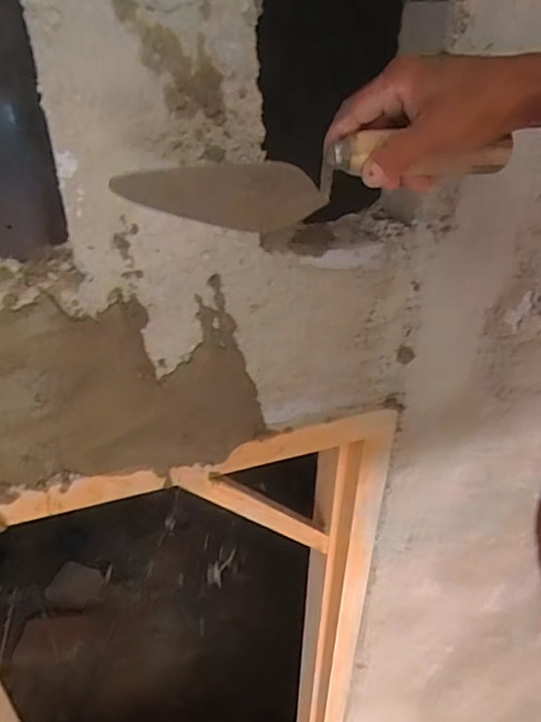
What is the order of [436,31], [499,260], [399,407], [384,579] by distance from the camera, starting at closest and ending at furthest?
[436,31], [499,260], [399,407], [384,579]

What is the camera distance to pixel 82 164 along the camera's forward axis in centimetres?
42.0

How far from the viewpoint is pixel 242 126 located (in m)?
0.44

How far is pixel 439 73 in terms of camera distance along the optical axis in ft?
1.13

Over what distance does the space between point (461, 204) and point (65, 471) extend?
46.9 centimetres

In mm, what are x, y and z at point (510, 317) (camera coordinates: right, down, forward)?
(283, -51, 648)

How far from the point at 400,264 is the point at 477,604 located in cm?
74.8

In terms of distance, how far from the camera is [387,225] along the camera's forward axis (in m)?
0.54

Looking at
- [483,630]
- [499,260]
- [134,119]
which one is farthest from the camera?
[483,630]

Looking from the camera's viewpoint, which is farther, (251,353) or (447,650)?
(447,650)

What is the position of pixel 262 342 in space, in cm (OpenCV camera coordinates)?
(-0.8, -1.8, 55.2)

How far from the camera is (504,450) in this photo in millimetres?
765

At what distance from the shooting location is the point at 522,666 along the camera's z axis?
1225mm

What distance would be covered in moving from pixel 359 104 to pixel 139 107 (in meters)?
0.16

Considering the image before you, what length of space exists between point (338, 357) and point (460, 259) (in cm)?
16.1

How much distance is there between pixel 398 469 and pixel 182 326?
1.200 feet

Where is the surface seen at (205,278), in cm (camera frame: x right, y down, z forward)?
(-5.9, -7.4, 49.6)

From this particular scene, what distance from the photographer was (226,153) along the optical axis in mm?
444

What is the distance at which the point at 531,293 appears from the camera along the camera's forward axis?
2.100ft

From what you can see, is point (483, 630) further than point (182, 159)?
Yes

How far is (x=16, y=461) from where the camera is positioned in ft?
1.70

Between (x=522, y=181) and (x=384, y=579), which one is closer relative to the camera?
(x=522, y=181)

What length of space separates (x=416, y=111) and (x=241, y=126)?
0.467 ft
